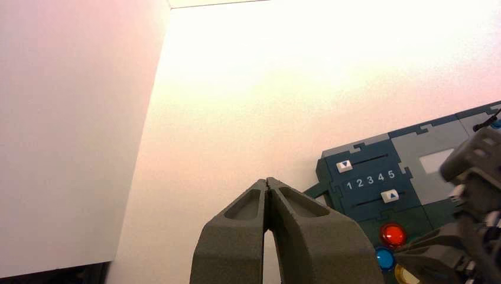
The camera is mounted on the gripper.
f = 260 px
**Question:** Would the red button at (393, 236) be too wide for fingers opened to 7.4 cm?
(A) No (B) Yes
**Answer:** (A)

**Question:** Please state how far the blue button at (383, 252) has to travel left/right, up/down and forward/back, in directions relative to the camera, to get to the red button at (393, 236). (Unit: centimeters)
**Answer:** right 1.5 cm, up 2.0 cm, forward 0.4 cm

